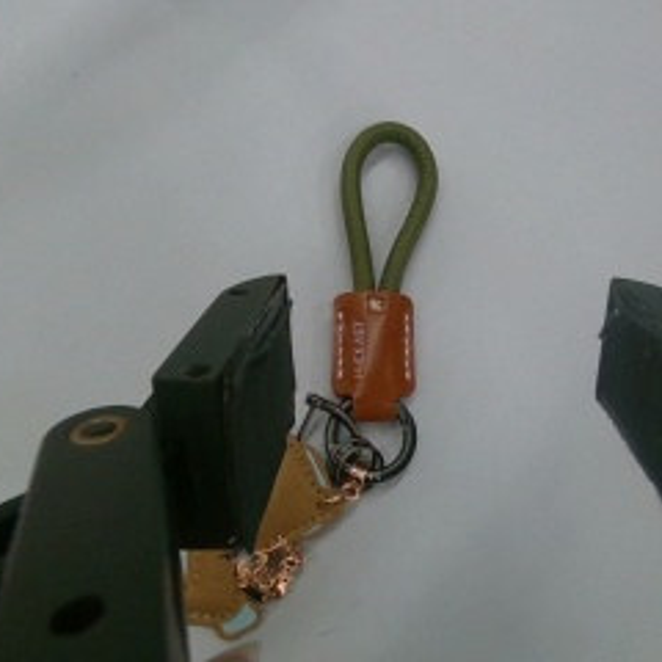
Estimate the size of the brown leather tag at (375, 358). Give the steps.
Actual span: about 4.0 cm
Opposite edges: (375, 291), (375, 420)
Apparent span = 420 - 291 = 129 px
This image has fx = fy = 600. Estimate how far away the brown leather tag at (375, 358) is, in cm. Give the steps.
Depth = focal length * actual span / apparent span = 600 * 4.0 / 129 = 18.6 cm
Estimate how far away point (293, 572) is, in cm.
16.9
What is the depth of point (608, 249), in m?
0.221
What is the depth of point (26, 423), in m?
0.169
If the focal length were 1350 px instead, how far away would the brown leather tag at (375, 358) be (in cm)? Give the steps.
Depth = focal length * actual span / apparent span = 1350 * 4.0 / 129 = 41.9 cm
